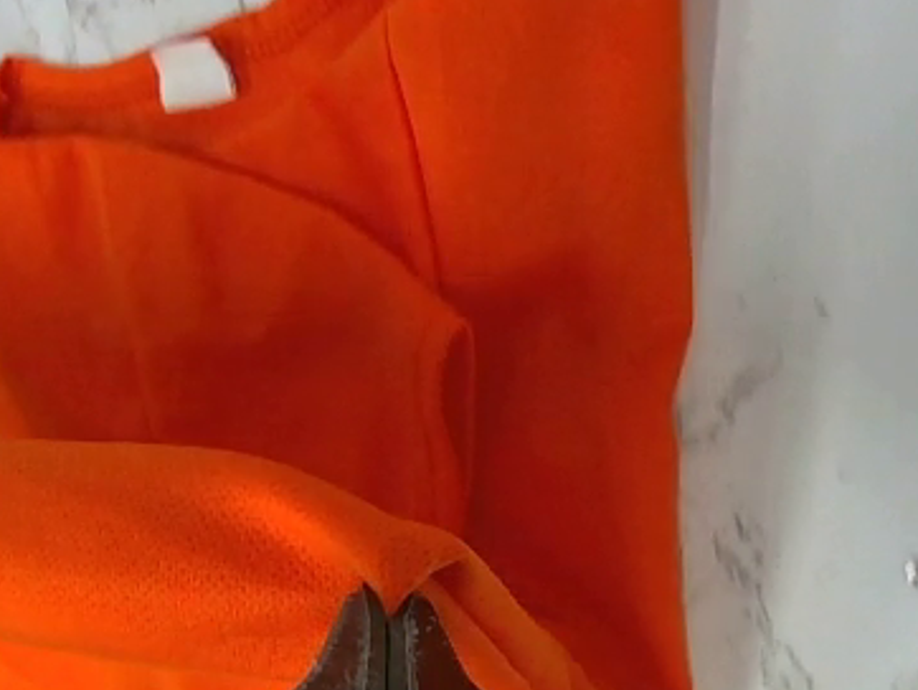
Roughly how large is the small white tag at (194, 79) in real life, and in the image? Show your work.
Physical size ≈ 1.8 cm
Opposite edges: (187, 39), (200, 106)
Size in the image = sqrt((200 - 187)^2 + (106 - 39)^2) = 68 px
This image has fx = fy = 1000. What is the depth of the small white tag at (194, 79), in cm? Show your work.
Distance from the camera = focal length * physical size / size in the image = 1000 * 1.8 / 68 = 26.5 cm
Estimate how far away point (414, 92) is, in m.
0.235
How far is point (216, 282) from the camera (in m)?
0.281
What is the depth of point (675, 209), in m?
0.221
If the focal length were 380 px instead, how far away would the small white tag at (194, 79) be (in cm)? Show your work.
Distance from the camera = focal length * physical size / size in the image = 380 * 1.8 / 68 = 10.1 cm
